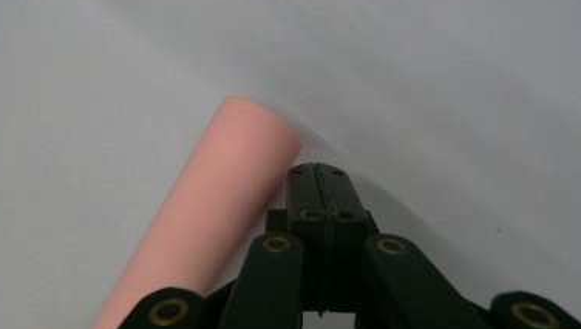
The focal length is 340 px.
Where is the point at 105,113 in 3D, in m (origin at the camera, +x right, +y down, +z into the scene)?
(-0.075, -0.021, 0.133)

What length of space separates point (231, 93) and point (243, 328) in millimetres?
100

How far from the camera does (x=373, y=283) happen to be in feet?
0.21

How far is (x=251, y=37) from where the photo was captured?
0.14 metres

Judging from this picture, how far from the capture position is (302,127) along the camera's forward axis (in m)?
0.13

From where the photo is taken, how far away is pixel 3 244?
0.12 m

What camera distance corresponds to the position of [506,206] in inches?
4.61

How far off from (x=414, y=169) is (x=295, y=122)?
0.05 meters

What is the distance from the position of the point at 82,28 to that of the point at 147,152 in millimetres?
69

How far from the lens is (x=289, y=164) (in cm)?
11.3

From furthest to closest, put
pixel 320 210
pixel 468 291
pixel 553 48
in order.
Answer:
1. pixel 553 48
2. pixel 468 291
3. pixel 320 210

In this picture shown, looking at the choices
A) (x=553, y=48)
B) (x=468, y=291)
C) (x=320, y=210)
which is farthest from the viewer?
(x=553, y=48)

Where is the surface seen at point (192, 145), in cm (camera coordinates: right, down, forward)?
(-3.8, -0.7, 12.7)

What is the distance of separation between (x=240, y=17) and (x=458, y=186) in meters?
0.11

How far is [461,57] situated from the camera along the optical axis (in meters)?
0.13

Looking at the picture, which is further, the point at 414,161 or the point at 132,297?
the point at 414,161

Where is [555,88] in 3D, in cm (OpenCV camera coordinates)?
(10.0, -2.8, 12.8)

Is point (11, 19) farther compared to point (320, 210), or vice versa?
point (11, 19)

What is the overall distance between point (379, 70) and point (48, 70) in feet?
0.46

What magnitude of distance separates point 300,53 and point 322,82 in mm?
16

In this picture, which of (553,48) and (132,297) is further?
(553,48)

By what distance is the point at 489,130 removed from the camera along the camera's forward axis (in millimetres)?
125

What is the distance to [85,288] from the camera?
0.374 ft
